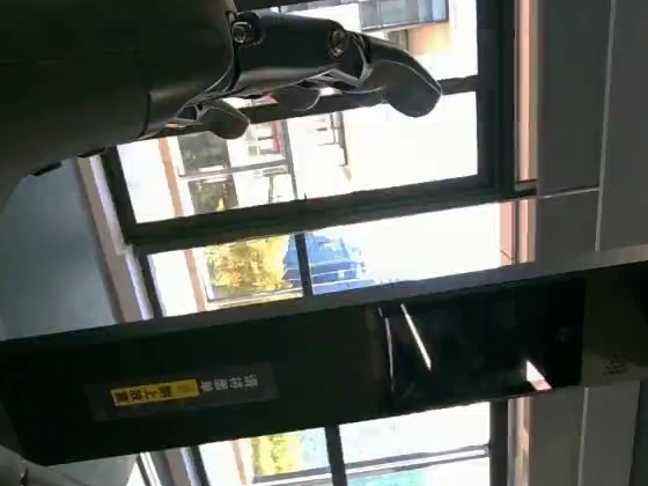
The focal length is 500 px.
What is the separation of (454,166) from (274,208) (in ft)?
2.558

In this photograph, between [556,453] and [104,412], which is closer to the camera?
[104,412]

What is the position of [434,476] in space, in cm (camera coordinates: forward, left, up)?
(256.4, -56.2, -119.1)

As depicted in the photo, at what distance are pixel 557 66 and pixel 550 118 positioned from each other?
0.182m

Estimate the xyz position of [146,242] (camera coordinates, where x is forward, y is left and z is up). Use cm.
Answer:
(214.5, 78.0, 0.3)

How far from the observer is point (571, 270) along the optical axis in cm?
44.0

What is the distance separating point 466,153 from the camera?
208.5 centimetres

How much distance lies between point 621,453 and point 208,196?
7.005ft

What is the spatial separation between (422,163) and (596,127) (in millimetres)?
646

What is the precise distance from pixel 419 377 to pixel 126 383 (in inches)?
10.68

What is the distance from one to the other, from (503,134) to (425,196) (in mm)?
391

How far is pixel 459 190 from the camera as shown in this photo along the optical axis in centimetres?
210.6

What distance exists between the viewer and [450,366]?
46.1 cm

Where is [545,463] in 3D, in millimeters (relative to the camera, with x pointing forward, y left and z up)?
(2370, -1039, -1036)

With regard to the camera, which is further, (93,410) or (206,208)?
(206,208)

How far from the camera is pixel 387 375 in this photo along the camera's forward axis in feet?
1.515

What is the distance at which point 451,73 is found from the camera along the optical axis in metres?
1.924

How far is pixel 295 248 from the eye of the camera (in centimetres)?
225.0

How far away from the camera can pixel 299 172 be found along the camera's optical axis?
6.866 feet

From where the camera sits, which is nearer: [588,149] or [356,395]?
[356,395]

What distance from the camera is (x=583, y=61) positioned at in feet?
5.784
